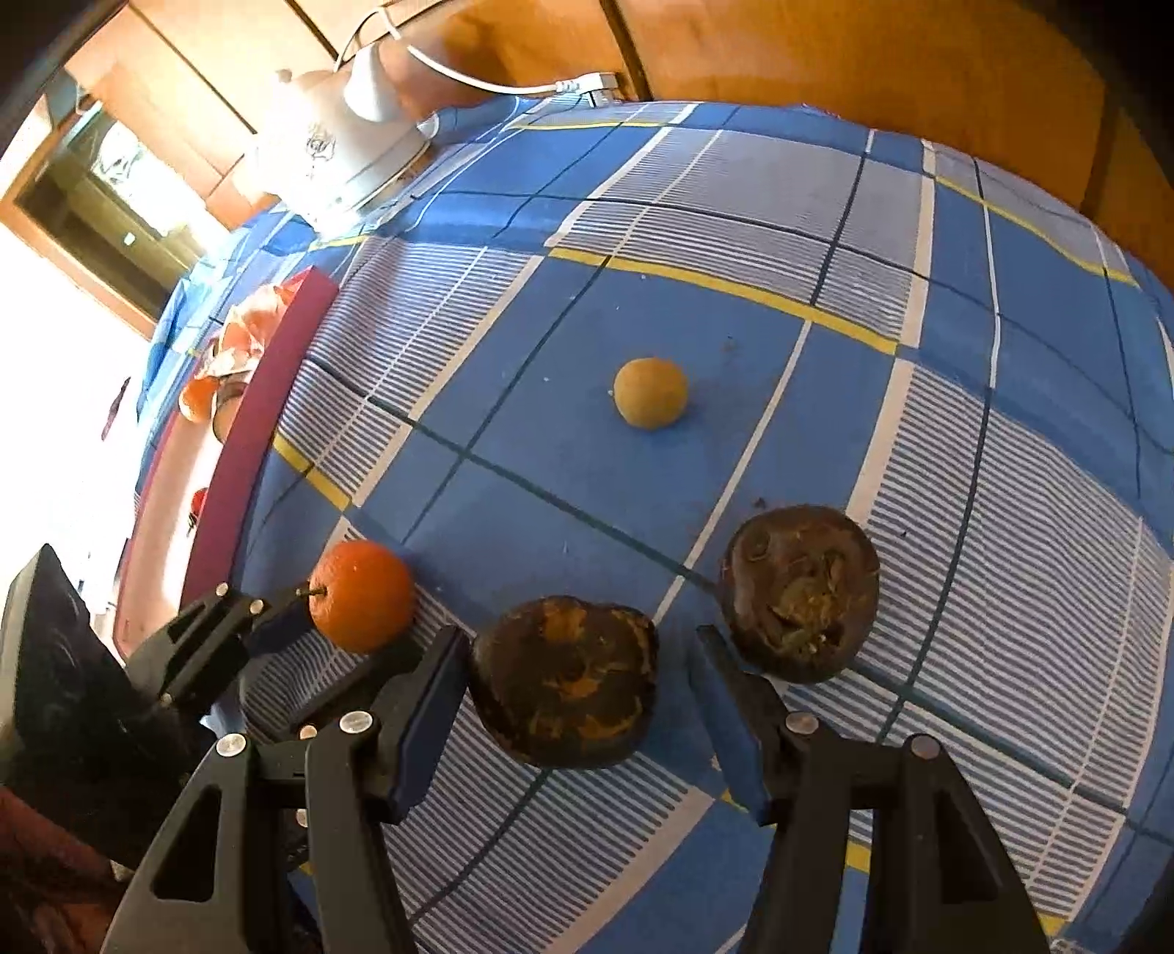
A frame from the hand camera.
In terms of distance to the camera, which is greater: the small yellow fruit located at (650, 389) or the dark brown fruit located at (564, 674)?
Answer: the small yellow fruit
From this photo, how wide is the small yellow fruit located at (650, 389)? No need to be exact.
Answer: 24 mm
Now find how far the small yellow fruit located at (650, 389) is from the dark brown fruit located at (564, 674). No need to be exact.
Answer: 88 mm
